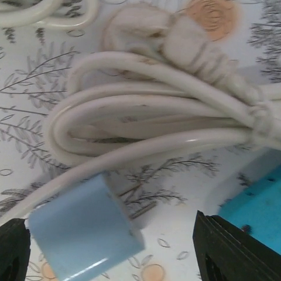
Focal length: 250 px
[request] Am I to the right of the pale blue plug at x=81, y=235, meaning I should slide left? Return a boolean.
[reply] true
